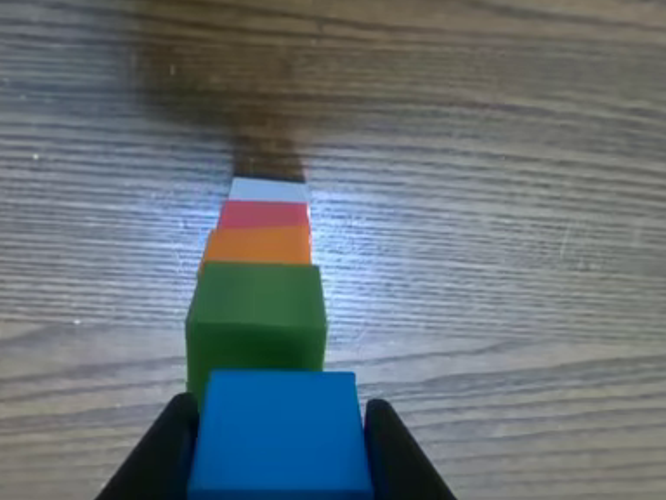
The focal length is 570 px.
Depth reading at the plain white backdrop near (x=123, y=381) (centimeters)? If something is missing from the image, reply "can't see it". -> can't see it
Camera distance of the orange cube near (x=261, y=247) (centimeters)? If something is missing from the image, reply "can't see it". -> 14.1 cm
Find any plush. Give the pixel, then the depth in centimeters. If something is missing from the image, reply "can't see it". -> can't see it
the depth at the surface at (x=77, y=21) (centimeters)? -> 17.4 cm
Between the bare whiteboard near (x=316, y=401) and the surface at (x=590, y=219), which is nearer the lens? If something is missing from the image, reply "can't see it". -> can't see it
What's the spatial distance between the surface at (x=163, y=158) and the blue cube near (x=280, y=459) (centimeters)? If something is missing from the image, reply "can't see it". -> 13.8 cm
Locate the green cube with one point. If something is missing from the image, reply "can't see it". -> (x=255, y=316)
